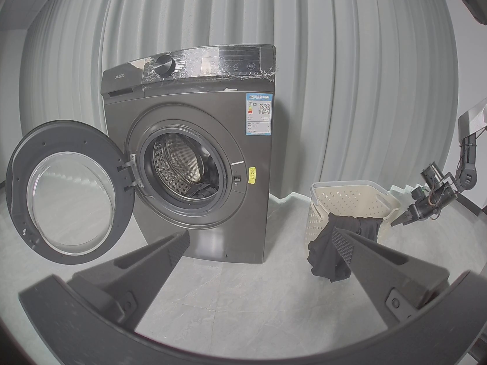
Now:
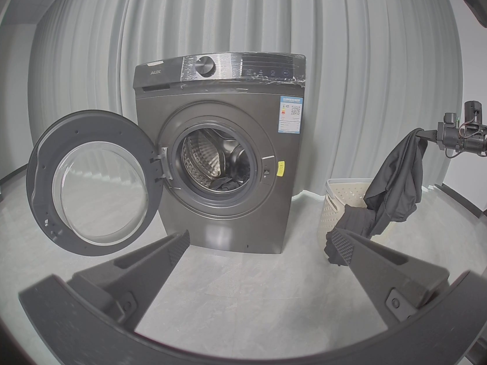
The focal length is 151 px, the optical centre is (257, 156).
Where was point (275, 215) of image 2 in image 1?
[251, 224]
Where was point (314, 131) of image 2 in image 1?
[301, 131]
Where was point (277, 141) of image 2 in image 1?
[245, 145]
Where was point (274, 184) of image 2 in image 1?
[247, 191]
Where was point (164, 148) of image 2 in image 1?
[133, 155]
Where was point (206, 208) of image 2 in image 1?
[180, 217]
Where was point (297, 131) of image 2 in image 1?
[268, 133]
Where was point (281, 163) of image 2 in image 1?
[252, 169]
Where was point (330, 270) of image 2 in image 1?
[316, 281]
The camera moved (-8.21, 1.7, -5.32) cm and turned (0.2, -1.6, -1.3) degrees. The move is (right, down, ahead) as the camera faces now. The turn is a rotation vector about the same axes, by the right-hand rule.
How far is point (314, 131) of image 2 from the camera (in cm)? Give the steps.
Same point in image 1: (301, 131)
Lens distortion: small
Without the rotation = (301, 131) rotated by (-0.2, 1.6, 1.3) degrees = (306, 132)
Disparity in x = 306 - 314 = -8 px, too small to triangulate
Depth by eye ≈ 106.2 cm
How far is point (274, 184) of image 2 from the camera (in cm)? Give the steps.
Same point in image 1: (247, 191)
Lens distortion: small
Without the rotation = (247, 191) rotated by (-0.2, 1.6, 1.3) degrees = (250, 191)
Disparity in x = 250 - 274 = -24 px
Pixels from centre = 250 - 257 = -7 px
Depth = (focal length * move right - pixels from centre * move ahead) / disparity = (151 * (-8.21) - (-7) * (-5.32)) / (-24) = (-1239.71 - 37.24) / (-24) = -1276.95 / (-24) = 53.2 cm
